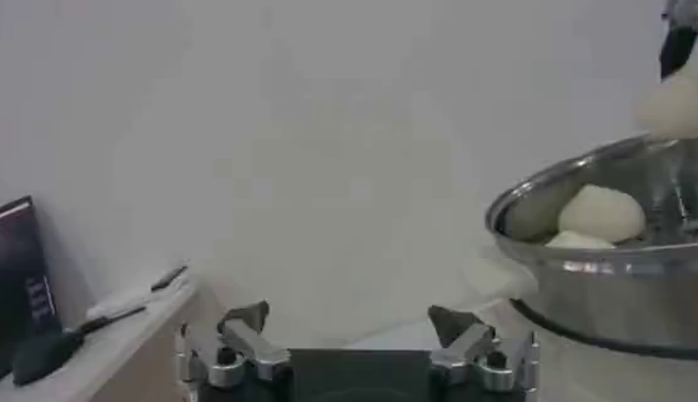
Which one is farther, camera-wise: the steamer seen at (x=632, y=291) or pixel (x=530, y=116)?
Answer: pixel (x=530, y=116)
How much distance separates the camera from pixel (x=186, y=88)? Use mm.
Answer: 676 millimeters
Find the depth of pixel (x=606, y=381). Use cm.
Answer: 30.5 centimeters
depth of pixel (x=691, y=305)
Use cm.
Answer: 23.6 centimeters
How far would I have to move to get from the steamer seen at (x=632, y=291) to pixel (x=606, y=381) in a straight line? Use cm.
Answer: 9.6 centimeters
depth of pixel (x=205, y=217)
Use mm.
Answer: 724 millimeters
